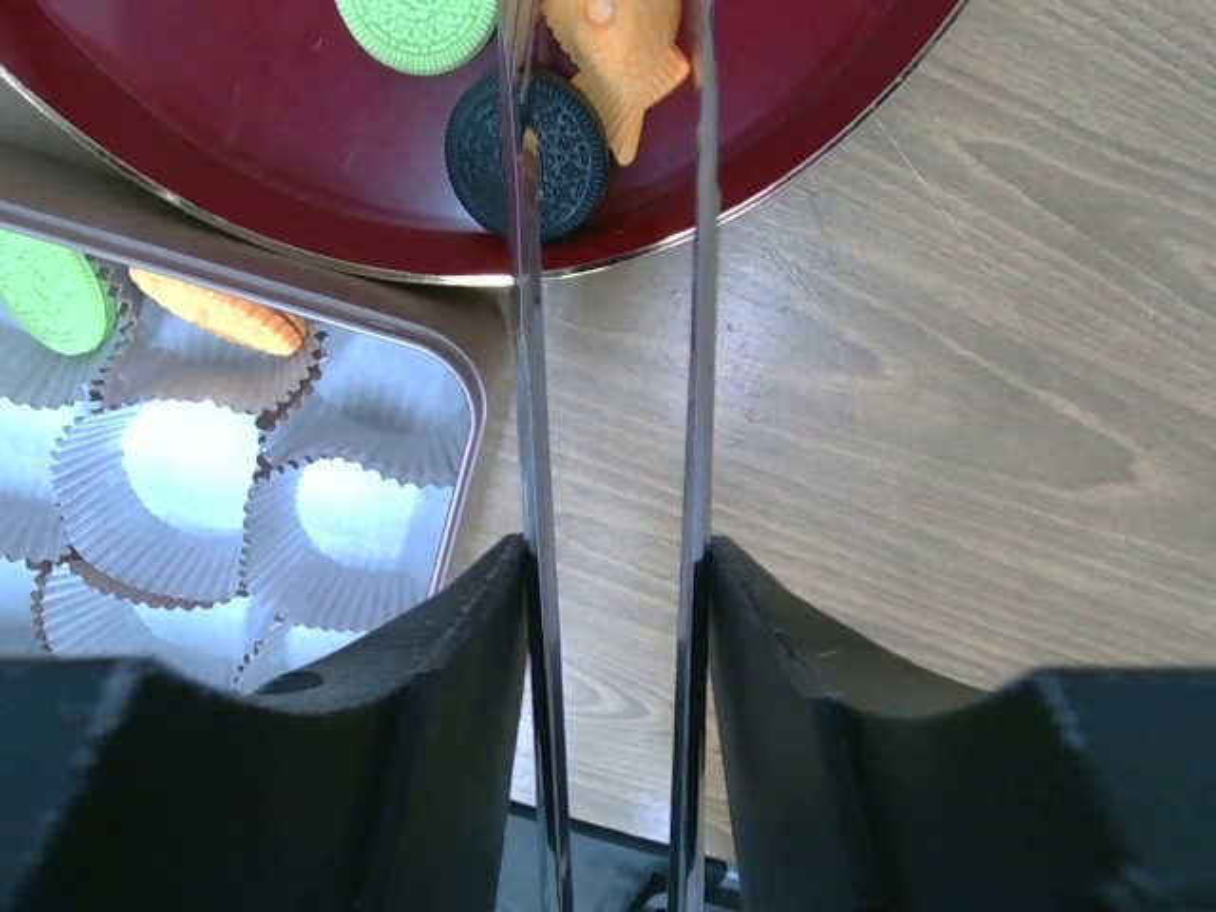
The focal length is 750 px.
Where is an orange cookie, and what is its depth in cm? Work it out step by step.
Location: (618, 42)
Opposite edges: (574, 84), (689, 69)
Size in pixels = sqrt((689 - 574)^2 + (84 - 69)^2) = 116 px
Actual size: about 3.1 cm
Depth = focal length * actual size / size in pixels = 750 * 3.1 / 116 = 20.0 cm
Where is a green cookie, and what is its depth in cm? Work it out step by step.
Location: (415, 37)
Opposite edges: (356, 38), (487, 38)
Size in pixels = 487 - 356 = 131 px
Actual size: about 3.5 cm
Depth = focal length * actual size / size in pixels = 750 * 3.5 / 131 = 20.0 cm
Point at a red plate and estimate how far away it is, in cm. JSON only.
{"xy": [247, 109], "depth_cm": 20.6}
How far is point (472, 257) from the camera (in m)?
0.213
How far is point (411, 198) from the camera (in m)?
0.217
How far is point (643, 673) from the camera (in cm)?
30.6
